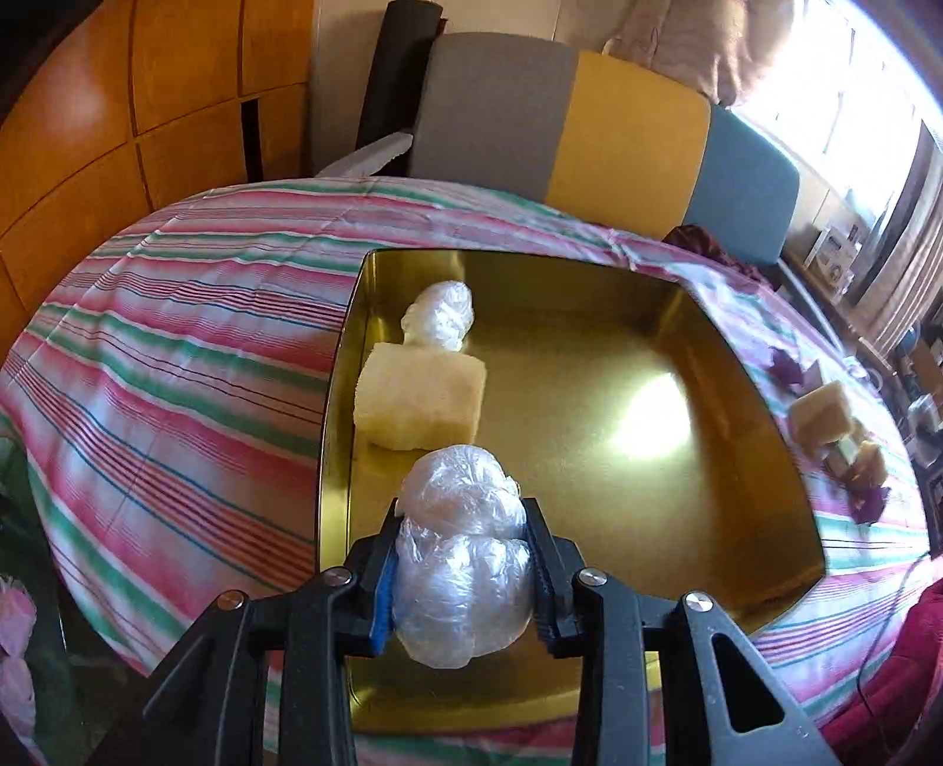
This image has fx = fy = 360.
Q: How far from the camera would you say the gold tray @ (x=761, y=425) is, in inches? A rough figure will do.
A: 7
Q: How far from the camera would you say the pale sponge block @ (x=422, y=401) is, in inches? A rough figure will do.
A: 7
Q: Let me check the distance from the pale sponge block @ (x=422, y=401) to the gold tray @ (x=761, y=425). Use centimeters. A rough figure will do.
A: 23
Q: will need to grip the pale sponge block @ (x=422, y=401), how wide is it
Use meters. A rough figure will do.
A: 0.06
